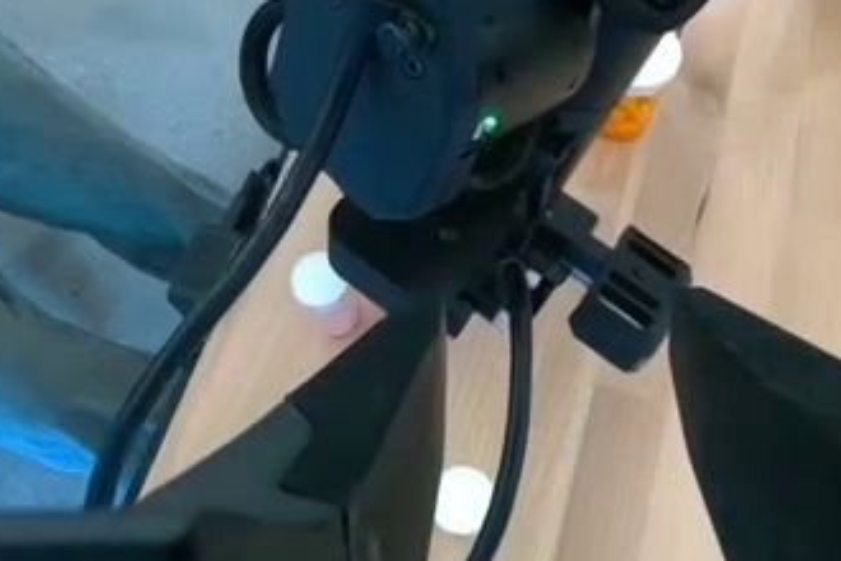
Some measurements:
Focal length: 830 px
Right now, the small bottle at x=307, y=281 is 28.4 centimetres from the gripper tips.
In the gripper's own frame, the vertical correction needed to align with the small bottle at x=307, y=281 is 11.8 centimetres down.
